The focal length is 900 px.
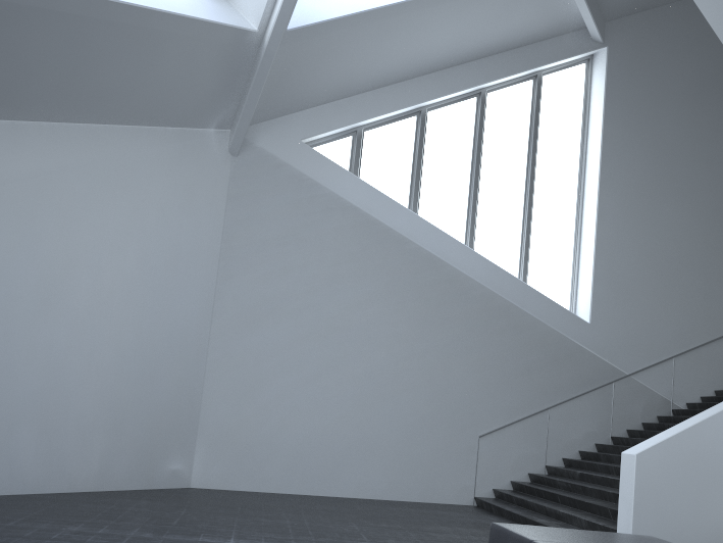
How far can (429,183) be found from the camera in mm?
17647

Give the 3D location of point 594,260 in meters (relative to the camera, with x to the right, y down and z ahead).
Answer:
(4.71, -0.22, 18.21)

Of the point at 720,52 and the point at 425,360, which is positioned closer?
the point at 425,360

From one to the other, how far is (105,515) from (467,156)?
10.6m

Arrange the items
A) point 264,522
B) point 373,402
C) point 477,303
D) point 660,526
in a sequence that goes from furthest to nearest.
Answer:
point 477,303 → point 373,402 → point 264,522 → point 660,526

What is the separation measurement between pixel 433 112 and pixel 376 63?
2177 mm

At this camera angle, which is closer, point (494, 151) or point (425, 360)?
point (425, 360)

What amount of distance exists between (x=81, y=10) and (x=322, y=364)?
7.28 meters

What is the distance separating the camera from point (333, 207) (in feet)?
53.0

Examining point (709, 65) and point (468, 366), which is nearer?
point (468, 366)

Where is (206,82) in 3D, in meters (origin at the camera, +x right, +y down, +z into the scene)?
(-2.35, -2.87, 13.85)

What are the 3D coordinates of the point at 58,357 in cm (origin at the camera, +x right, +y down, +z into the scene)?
(-398, 114, 1196)

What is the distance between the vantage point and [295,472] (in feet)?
50.2

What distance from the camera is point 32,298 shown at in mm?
11533

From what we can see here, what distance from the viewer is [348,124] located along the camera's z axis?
16.4 metres

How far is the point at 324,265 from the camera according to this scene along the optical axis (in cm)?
1595

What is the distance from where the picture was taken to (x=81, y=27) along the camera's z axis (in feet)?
36.2

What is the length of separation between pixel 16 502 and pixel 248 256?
606 centimetres

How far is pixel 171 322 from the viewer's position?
14113 mm

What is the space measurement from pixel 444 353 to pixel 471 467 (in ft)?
7.13

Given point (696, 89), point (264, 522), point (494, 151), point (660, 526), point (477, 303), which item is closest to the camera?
point (660, 526)

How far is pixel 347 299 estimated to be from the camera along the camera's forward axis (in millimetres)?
16037

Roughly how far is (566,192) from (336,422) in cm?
712
